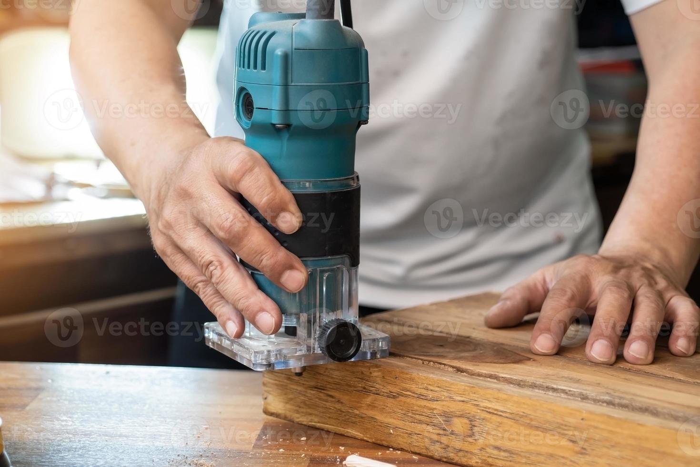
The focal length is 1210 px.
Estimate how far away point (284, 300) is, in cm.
76.7
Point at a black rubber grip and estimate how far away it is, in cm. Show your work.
Position in the image: (321, 225)
Opposite edges: (248, 212), (359, 225)
Size in the image = √((359 − 248)² + (225 − 212)²) = 112 px
Actual size ≈ 7.0 cm
Distance from the camera = focal length × actual size / size in the image = 1210 × 7.0 / 112 = 75.6 cm
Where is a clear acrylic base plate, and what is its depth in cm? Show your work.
Position in the image: (285, 349)
Opposite edges: (205, 342), (388, 350)
Size in the image = √((388 − 205)² + (350 − 342)²) = 183 px
Actual size ≈ 11.8 cm
Distance from the camera = focal length × actual size / size in the image = 1210 × 11.8 / 183 = 78.0 cm
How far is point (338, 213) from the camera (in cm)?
75.9
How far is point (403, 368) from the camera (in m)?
0.794
